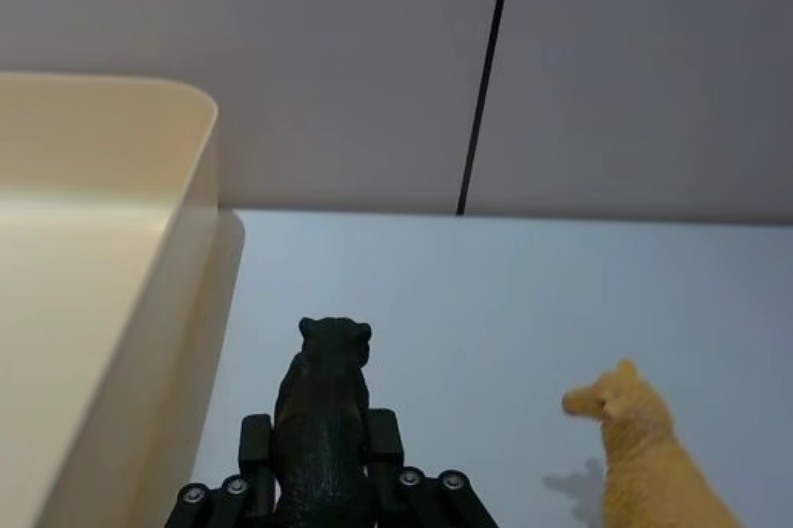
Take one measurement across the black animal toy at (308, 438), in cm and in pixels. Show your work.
Physical size ≈ 2.5 cm
Opposite edges: (271, 439), (366, 437)
Apparent size = √((366 − 271)² + (439 − 437)²) = 95 px
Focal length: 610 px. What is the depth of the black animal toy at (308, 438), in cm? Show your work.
Distance = focal length × physical size ÷ apparent size = 610 × 2.5 ÷ 95 = 16.1 cm
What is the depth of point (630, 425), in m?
0.181
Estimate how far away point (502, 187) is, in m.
0.397
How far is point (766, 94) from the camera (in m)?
0.350
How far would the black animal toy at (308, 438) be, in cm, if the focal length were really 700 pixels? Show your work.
Distance = focal length × physical size ÷ apparent size = 700 × 2.5 ÷ 95 = 18.4 cm
